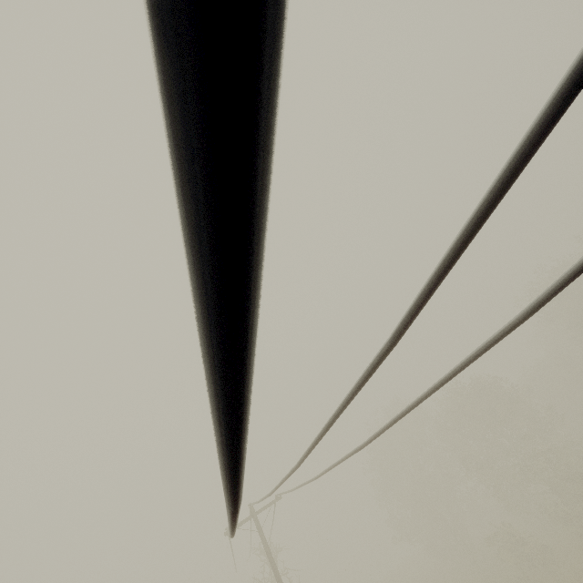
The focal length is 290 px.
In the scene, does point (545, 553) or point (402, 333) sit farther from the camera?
point (545, 553)

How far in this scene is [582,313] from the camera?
1117 inches

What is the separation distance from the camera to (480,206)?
4.09ft

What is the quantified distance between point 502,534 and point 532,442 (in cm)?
873

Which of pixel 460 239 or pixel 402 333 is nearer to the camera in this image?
pixel 460 239

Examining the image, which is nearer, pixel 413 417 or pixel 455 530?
pixel 455 530

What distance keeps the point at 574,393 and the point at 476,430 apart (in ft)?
71.4

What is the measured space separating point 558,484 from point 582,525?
12.3ft

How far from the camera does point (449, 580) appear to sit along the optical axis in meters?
29.7

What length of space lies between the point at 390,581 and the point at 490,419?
105ft

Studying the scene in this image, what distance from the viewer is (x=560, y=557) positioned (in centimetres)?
2234

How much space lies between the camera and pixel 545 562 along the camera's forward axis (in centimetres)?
2228

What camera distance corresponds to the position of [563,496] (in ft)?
78.6

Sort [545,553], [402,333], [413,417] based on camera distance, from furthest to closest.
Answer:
[413,417] > [545,553] > [402,333]

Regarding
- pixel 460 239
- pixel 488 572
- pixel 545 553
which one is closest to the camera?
pixel 460 239
